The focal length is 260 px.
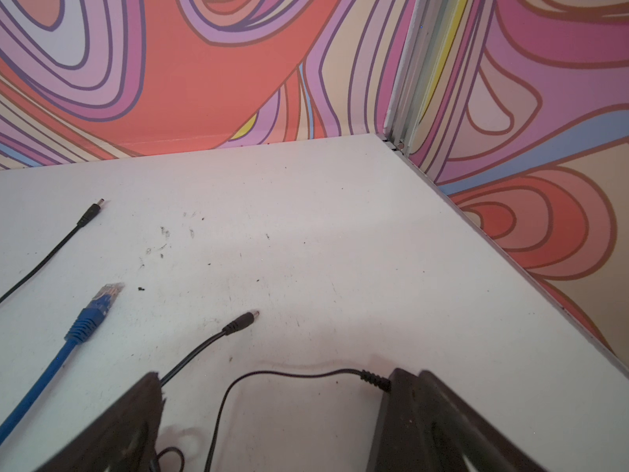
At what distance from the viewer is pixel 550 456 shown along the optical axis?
0.517ft

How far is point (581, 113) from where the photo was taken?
25.2 centimetres

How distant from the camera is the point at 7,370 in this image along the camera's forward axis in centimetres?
14.7

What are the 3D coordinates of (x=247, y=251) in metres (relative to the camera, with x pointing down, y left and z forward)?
(0.014, 0.063, 0.237)

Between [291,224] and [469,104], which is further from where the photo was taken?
[469,104]

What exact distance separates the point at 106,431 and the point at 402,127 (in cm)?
48.7

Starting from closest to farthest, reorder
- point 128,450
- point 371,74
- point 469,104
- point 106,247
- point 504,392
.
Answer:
point 128,450, point 504,392, point 106,247, point 469,104, point 371,74

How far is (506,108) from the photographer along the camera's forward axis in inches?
12.18

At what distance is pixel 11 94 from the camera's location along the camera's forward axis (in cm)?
28.3

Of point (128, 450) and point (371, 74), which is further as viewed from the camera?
point (371, 74)

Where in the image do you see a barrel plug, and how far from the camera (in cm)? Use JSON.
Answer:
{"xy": [92, 211], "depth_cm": 24.7}

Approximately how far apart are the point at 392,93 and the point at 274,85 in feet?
0.622

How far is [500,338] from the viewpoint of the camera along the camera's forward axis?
20.4 centimetres

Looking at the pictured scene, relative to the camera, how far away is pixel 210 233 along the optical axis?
24.9cm

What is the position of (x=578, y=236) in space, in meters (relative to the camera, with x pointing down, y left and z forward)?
(0.000, -0.232, 0.265)

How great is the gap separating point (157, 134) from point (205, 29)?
0.483 ft

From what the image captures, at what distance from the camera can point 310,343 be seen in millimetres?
184

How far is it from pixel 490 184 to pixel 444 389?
1.046 ft

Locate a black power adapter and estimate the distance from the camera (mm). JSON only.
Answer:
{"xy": [399, 408], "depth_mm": 140}
